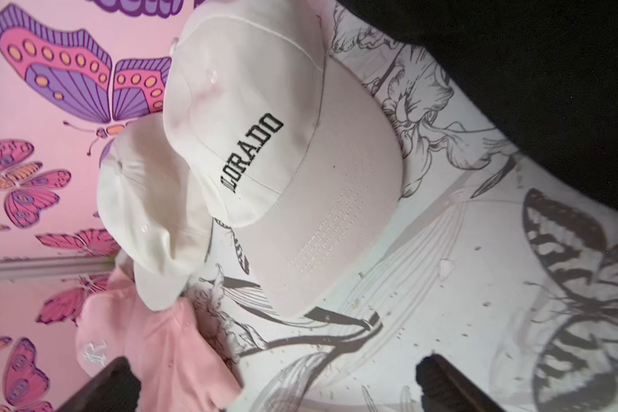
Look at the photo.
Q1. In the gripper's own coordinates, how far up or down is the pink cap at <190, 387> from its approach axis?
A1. 202 mm down

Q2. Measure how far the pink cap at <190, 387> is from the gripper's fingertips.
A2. About 256 mm

